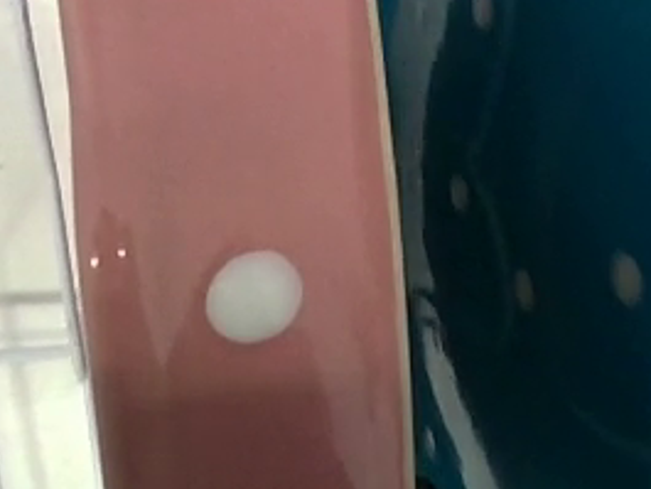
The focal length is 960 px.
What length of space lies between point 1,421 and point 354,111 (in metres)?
0.238

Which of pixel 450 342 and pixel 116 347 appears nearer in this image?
pixel 116 347

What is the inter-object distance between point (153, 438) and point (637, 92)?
54 mm

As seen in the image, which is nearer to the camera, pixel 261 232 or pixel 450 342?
pixel 261 232

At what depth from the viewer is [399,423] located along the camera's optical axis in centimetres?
8.4

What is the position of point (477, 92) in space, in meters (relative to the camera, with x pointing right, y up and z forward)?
(0.019, 0.019, 0.123)

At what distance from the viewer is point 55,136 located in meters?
0.270

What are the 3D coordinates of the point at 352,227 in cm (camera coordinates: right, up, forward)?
(0.2, 0.1, 8.1)

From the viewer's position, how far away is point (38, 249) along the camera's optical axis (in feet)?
0.908

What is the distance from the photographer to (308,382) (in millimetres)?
81

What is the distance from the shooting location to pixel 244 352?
0.079 meters

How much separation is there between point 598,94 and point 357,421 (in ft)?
0.136

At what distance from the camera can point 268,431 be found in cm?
8.0

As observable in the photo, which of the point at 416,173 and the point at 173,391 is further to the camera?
the point at 416,173

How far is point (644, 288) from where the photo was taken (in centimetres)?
9.1

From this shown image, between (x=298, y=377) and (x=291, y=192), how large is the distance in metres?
0.015

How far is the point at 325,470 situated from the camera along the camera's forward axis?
0.082 m

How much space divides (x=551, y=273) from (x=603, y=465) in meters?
0.022

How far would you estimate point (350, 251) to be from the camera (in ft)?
0.266

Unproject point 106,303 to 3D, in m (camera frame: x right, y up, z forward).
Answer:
(-0.017, -0.005, 0.077)
